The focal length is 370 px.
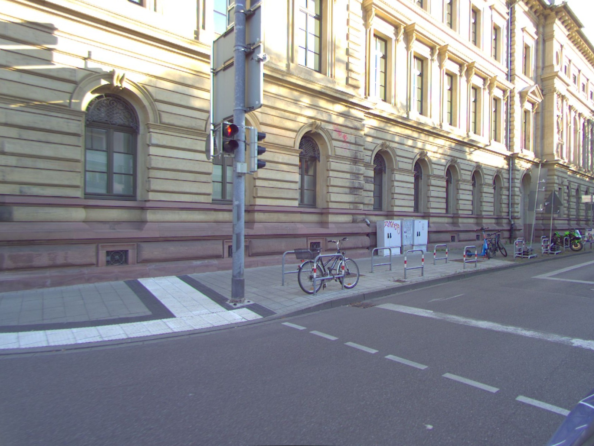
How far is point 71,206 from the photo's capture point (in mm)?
7818

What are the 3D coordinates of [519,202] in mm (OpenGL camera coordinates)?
(14791, 1348, -24499)

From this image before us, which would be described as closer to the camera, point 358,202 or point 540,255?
point 358,202

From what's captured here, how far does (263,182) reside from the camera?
1110cm

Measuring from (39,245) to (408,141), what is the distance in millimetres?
14392

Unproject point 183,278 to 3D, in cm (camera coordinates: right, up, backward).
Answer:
(-265, -125, -858)

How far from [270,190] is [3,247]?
21.3 ft

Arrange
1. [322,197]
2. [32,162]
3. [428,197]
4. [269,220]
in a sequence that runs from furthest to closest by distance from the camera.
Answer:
[428,197] > [322,197] > [269,220] > [32,162]

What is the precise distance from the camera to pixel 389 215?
16.3m

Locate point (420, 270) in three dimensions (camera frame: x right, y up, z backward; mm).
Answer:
(3623, -1334, -10889)

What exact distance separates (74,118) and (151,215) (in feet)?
8.33

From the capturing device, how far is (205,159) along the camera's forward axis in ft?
32.4

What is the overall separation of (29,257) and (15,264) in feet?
0.82

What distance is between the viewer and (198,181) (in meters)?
9.71

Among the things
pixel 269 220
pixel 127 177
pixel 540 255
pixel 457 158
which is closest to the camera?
pixel 127 177

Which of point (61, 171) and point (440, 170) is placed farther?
point (440, 170)

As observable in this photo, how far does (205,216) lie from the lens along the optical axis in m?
9.82

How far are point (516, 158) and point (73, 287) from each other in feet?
85.0

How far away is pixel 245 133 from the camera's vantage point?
7059 mm

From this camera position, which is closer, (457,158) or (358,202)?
(358,202)

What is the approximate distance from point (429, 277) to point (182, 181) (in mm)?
6847

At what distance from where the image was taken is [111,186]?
8896 mm

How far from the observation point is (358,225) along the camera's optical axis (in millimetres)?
13724
